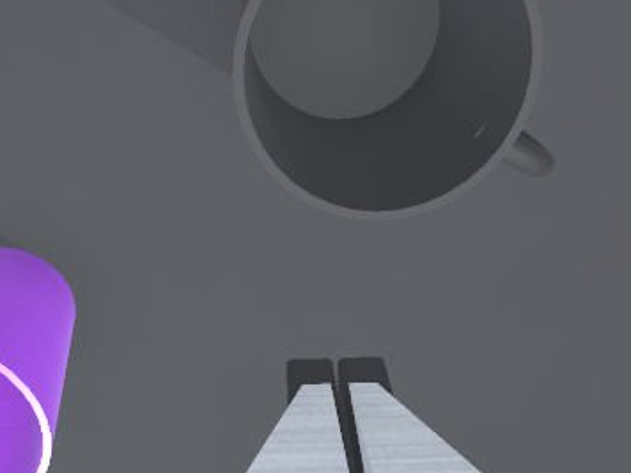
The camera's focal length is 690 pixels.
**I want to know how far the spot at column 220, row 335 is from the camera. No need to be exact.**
36 cm

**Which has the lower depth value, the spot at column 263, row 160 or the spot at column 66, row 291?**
the spot at column 263, row 160

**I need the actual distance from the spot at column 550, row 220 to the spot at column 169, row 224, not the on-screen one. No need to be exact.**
19 cm

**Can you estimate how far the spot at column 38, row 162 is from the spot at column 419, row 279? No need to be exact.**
19 cm

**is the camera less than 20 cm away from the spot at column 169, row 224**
nope

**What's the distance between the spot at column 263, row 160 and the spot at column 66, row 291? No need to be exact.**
18 cm

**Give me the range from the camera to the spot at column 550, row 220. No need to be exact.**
35 cm

